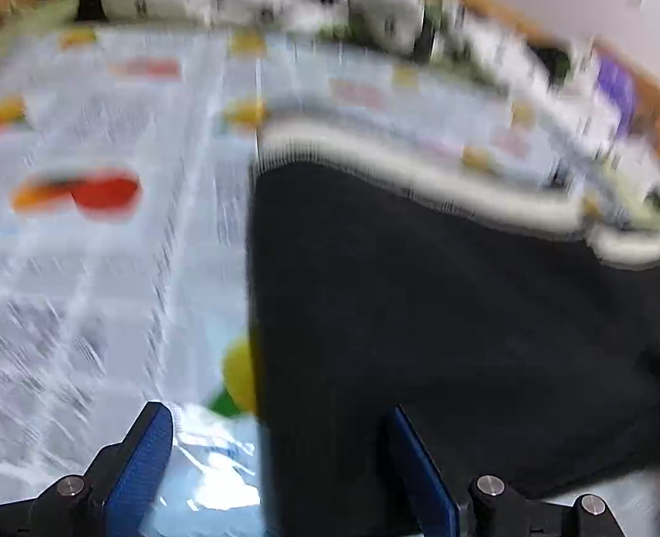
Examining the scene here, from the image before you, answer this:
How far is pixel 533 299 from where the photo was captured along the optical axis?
0.20 meters

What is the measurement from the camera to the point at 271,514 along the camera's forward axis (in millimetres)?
107

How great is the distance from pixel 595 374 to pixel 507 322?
0.07m

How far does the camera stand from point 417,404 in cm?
13.4

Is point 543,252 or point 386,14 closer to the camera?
point 543,252

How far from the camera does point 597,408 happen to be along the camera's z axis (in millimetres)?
161

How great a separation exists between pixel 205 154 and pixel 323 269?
0.15 m

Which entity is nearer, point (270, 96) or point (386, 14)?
point (270, 96)

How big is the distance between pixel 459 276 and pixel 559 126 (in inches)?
32.57

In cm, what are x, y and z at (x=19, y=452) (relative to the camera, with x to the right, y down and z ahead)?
(-10.6, 6.2, 8.9)

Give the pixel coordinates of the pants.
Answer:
(442, 327)

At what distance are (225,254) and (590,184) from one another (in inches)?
25.49

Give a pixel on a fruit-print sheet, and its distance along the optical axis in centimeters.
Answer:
(5,283), 13.5 centimeters

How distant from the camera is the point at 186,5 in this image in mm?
497

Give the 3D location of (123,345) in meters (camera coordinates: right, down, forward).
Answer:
(-0.082, 0.030, 0.136)

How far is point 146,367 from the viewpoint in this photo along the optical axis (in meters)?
0.13

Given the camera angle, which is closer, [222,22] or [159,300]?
[159,300]

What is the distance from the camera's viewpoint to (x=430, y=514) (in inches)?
2.95

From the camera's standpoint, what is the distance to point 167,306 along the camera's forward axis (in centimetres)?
15.6
